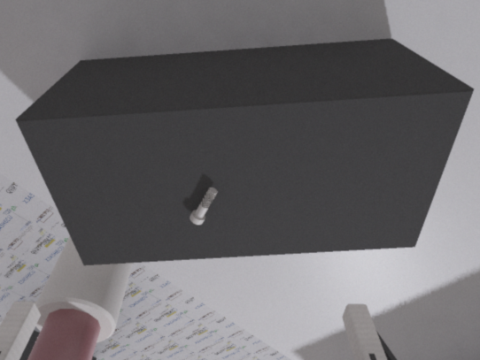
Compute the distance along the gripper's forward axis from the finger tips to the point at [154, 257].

0.079 meters

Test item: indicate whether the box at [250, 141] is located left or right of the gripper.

Right

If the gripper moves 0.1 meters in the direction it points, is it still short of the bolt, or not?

No

